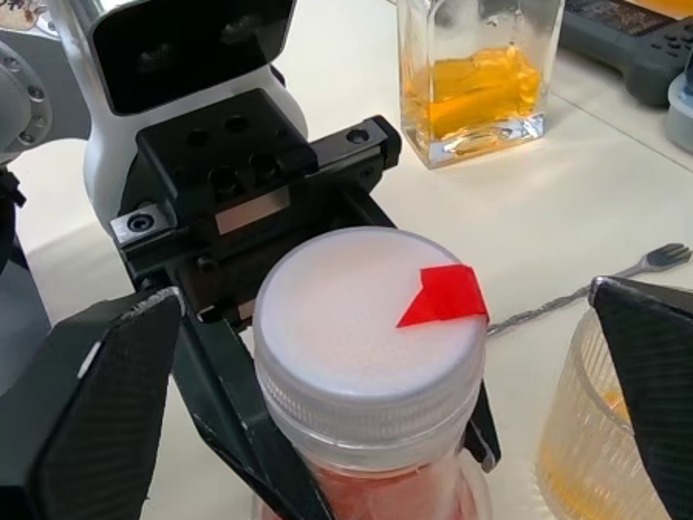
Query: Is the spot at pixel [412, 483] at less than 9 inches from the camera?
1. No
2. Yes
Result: 2
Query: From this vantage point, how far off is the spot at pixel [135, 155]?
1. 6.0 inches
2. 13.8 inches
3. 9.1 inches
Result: 1
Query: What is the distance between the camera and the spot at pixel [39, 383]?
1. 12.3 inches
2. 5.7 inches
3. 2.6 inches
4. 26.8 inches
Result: 3
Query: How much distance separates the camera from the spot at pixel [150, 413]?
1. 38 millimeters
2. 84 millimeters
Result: 2
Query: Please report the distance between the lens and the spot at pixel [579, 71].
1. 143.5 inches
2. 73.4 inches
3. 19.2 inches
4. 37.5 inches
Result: 3
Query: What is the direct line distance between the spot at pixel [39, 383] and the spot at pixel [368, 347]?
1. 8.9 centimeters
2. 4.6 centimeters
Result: 2
